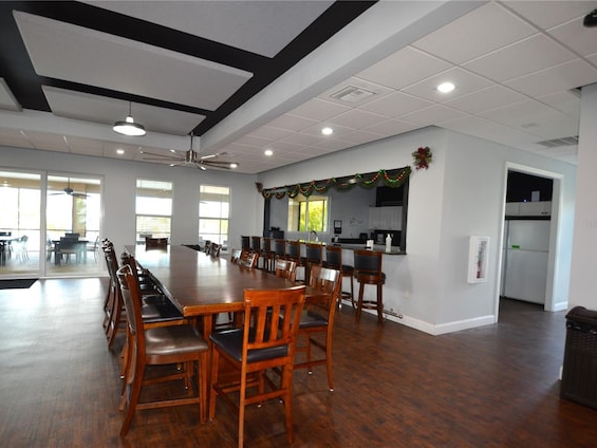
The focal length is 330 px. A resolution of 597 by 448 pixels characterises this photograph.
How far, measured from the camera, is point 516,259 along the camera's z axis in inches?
258

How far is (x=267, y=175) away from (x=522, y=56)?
6519 millimetres

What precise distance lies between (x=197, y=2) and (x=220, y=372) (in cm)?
284

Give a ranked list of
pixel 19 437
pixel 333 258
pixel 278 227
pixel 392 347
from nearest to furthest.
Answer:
1. pixel 19 437
2. pixel 392 347
3. pixel 333 258
4. pixel 278 227

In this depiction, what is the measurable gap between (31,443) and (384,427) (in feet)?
7.22

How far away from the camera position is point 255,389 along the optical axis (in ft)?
8.57

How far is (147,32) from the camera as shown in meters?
2.78

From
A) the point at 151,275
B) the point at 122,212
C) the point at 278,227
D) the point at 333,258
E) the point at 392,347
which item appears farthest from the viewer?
the point at 278,227

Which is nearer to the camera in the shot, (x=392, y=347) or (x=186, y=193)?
(x=392, y=347)

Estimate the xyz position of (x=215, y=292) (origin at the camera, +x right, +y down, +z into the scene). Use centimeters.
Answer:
(-60, 49, 230)

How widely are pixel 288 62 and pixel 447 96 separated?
161 centimetres

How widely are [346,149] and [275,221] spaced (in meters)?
3.65

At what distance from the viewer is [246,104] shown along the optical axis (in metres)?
4.41

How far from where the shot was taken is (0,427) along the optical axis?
198 centimetres

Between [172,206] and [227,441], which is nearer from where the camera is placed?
[227,441]

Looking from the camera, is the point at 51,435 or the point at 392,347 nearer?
the point at 51,435

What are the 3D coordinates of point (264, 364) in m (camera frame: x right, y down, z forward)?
(-0.21, 0.87, 2.02)

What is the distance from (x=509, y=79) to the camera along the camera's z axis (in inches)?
115

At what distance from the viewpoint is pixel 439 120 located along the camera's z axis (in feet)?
13.2

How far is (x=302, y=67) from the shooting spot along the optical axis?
320 centimetres

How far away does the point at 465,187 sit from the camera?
4.56m

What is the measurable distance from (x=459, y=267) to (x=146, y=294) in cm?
401

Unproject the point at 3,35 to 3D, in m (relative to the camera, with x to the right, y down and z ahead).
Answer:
(-2.70, -1.73, 2.86)
